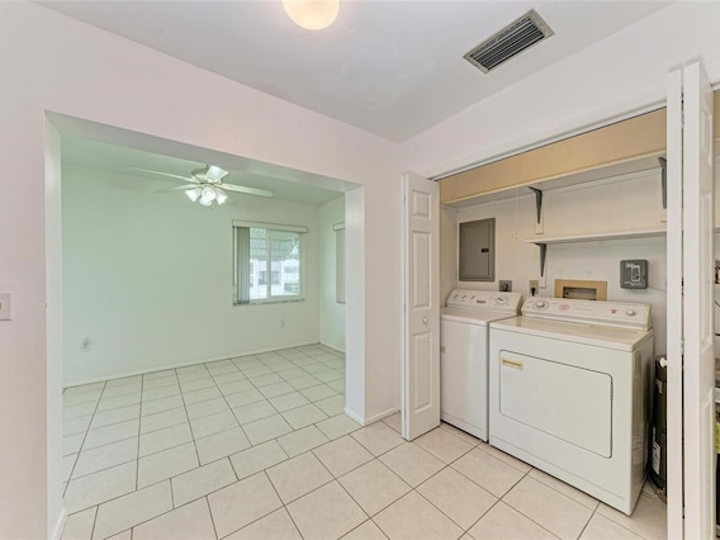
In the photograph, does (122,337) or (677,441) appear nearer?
(677,441)

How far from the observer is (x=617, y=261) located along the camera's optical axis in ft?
7.39

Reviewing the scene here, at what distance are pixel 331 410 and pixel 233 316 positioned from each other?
246 centimetres

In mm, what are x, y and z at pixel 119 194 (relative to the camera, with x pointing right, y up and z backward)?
(-3067, 961, -3605)

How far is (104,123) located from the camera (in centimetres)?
144

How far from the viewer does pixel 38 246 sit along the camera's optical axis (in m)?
1.28

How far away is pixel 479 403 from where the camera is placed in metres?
2.29

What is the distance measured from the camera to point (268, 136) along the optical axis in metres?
2.00

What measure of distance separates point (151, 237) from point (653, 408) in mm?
5223

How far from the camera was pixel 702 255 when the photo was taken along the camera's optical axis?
3.67 feet

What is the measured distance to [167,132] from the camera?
5.28 feet

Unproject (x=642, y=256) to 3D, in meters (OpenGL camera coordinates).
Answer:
(2.01, 0.10, -2.15)

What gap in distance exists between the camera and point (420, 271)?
2.39 metres

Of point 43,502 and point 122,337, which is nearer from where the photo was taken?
point 43,502

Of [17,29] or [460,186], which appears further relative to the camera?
[460,186]

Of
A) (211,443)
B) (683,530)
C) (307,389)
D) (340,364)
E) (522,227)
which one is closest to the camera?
(683,530)

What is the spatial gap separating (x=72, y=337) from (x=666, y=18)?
18.4ft

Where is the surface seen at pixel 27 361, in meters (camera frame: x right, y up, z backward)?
(-1.49, -0.41, -1.25)

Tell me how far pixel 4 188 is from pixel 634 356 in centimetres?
316

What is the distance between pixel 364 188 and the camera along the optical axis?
2.56m

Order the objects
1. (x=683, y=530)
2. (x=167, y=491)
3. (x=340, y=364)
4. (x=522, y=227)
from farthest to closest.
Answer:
(x=340, y=364) → (x=522, y=227) → (x=167, y=491) → (x=683, y=530)

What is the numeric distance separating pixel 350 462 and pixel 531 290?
6.84 ft

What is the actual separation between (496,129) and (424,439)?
2385 mm
